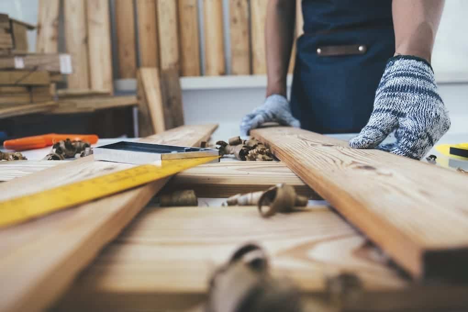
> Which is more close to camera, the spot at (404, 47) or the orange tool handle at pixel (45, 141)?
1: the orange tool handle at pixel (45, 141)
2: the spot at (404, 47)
2
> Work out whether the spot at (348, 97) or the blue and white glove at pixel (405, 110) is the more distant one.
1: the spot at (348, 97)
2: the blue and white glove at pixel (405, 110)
1
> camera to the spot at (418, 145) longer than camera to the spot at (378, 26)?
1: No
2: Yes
1
